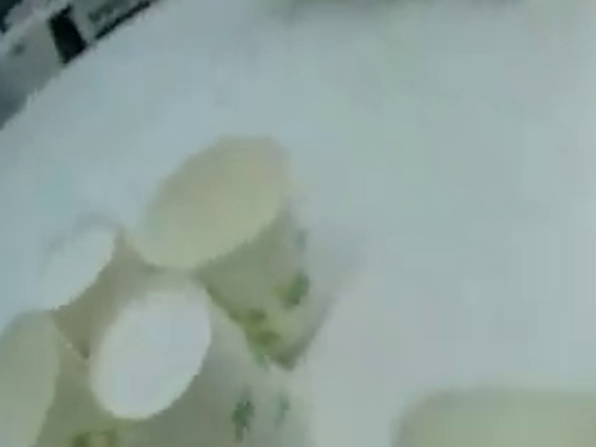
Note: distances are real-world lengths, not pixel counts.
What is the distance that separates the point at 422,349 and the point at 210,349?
108 millimetres

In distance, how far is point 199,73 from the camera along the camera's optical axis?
0.513 m

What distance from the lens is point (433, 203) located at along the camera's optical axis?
0.865ft

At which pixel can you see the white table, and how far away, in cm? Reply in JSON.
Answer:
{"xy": [588, 162], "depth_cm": 25.2}

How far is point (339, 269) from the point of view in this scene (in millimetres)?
250

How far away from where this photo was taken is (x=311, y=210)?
0.290 m

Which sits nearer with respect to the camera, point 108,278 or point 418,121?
point 108,278

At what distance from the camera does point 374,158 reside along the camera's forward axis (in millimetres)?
309

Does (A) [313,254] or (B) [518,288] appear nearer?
(B) [518,288]

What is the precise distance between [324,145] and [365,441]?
8.39 inches

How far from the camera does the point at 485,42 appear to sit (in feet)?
1.302

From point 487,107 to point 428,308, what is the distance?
18.0cm

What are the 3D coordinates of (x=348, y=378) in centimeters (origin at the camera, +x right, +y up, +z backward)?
(2.1, -7.0, -20.4)

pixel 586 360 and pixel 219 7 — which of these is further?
pixel 219 7

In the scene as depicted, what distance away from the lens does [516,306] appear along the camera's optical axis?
0.200 metres

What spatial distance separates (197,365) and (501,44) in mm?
394

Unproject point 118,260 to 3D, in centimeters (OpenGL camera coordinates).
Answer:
(-7.6, -1.2, -18.2)

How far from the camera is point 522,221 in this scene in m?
0.234
